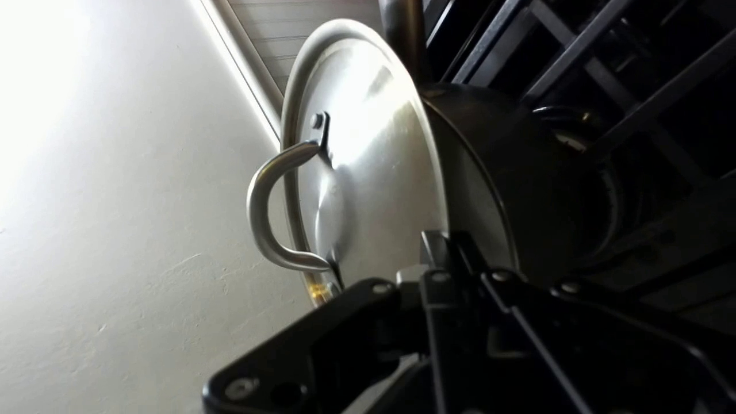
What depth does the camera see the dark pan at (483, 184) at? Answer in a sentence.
The distance from the camera to the dark pan at (483, 184) is 18.7 centimeters.
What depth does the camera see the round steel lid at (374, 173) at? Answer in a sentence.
The distance from the camera to the round steel lid at (374, 173) is 21.6 centimeters.
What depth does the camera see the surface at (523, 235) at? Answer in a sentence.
The distance from the camera to the surface at (523, 235) is 19.0 centimeters.
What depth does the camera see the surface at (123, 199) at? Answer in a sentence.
The distance from the camera to the surface at (123, 199) is 49.5 centimeters.
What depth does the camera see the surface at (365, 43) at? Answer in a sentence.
The distance from the camera to the surface at (365, 43) is 20.2 centimeters.
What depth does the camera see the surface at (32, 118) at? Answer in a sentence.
The distance from the camera to the surface at (32, 118) is 50.6 centimeters.
